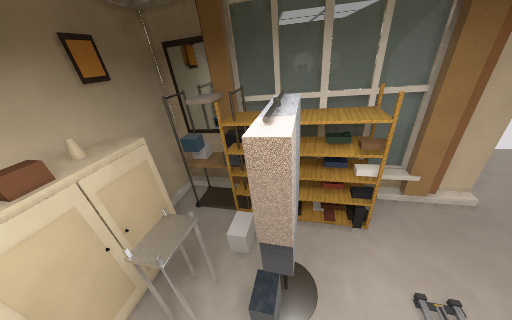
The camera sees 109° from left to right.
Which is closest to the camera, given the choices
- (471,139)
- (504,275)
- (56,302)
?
(56,302)

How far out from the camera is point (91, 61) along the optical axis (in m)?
1.75

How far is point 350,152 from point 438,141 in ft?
3.35

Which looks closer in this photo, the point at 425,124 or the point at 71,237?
the point at 71,237

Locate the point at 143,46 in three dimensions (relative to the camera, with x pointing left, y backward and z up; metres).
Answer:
(1.435, -2.356, 1.448)

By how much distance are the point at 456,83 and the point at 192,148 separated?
2791 millimetres

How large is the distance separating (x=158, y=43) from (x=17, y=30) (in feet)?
4.30

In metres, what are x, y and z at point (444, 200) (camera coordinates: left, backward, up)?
(-2.411, -2.363, -0.518)

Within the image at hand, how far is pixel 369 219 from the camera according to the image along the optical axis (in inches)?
82.39

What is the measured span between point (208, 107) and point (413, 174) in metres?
2.76

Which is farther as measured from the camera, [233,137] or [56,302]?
[233,137]

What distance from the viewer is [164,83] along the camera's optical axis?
2.68 metres

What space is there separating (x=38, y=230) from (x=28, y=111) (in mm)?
974

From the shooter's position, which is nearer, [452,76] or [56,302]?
[56,302]

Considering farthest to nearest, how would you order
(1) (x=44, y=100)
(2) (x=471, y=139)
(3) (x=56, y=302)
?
(2) (x=471, y=139) → (1) (x=44, y=100) → (3) (x=56, y=302)

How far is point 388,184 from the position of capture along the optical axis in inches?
102.71

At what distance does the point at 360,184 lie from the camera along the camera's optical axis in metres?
2.30

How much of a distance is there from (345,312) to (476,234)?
1757mm

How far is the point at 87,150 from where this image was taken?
5.256 ft

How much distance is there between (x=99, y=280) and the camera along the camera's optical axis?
1.38m

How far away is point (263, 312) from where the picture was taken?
1.24 metres

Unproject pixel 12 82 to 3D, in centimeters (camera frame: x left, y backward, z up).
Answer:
(174.3, -132.2, 55.5)

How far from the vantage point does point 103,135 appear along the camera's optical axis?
6.314 ft
